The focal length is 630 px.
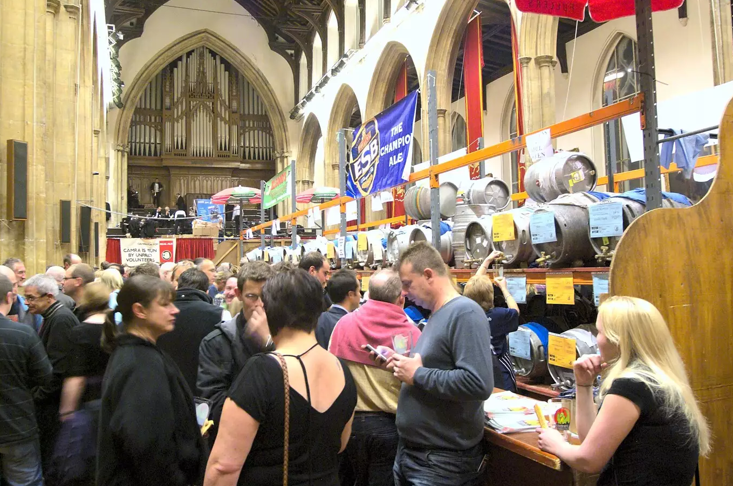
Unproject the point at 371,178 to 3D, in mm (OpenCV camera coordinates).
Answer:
(50, -620, 6033)

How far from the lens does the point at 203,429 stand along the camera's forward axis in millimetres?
2630

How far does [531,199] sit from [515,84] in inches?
317

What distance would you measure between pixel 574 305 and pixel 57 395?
3.28 meters

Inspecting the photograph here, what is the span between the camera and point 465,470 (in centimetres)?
234

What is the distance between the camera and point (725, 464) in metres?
2.40

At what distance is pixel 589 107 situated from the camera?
1566 cm

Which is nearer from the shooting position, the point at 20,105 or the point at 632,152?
the point at 632,152

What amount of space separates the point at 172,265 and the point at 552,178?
4176mm

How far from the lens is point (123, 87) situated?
23.2m

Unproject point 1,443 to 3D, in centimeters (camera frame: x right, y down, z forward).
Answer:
(-162, 89, 276)

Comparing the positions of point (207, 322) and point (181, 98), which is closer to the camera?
point (207, 322)

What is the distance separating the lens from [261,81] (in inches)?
980

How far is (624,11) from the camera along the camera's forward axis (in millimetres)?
3994

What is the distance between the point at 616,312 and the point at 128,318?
1511 millimetres

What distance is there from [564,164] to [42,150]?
5516mm

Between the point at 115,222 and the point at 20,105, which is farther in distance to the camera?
the point at 115,222

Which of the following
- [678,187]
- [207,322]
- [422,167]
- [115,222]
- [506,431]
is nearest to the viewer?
[506,431]

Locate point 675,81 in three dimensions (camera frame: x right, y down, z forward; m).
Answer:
(6.25, -3.28, 12.97)

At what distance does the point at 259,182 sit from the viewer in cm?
2606

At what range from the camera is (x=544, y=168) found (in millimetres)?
4231

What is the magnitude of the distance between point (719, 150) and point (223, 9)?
2464cm

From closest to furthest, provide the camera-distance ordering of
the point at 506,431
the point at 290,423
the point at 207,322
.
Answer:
the point at 290,423 → the point at 506,431 → the point at 207,322
